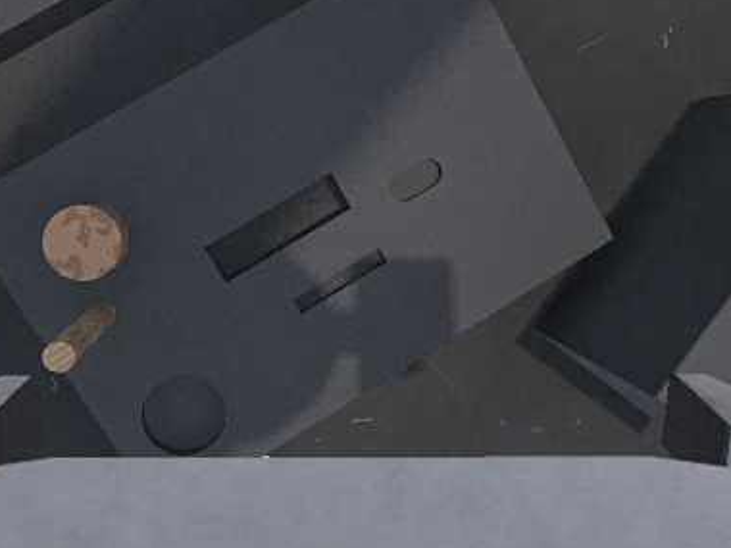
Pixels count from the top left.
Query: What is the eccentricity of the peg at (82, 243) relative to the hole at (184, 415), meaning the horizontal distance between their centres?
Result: 59 mm
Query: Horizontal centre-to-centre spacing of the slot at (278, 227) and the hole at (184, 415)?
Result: 63 mm
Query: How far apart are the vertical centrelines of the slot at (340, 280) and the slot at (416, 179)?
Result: 39 mm
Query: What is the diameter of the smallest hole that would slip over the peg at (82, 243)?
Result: 21 mm
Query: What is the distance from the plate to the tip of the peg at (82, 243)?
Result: 11 mm
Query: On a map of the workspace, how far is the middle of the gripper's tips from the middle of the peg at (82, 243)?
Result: 62 mm
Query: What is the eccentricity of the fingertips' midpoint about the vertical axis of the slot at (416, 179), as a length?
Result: 47 mm
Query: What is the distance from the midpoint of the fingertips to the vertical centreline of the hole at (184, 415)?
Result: 53 mm
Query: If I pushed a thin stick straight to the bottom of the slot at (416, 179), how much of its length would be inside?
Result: 4 mm
